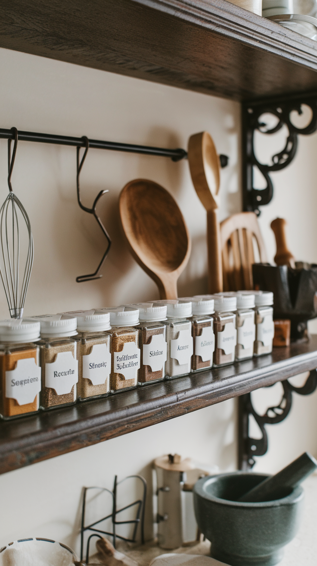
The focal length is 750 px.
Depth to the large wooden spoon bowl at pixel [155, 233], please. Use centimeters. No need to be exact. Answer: 114
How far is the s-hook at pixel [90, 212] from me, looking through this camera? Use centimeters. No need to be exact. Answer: 104
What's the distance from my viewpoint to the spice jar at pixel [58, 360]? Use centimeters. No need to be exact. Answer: 86
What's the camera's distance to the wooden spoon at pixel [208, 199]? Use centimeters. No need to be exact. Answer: 119
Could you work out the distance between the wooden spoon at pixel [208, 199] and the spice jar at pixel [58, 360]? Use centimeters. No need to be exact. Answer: 44
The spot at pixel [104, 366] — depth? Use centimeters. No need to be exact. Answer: 90
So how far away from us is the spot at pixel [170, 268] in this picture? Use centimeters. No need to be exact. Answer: 112
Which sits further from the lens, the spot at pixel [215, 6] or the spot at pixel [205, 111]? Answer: spot at pixel [205, 111]
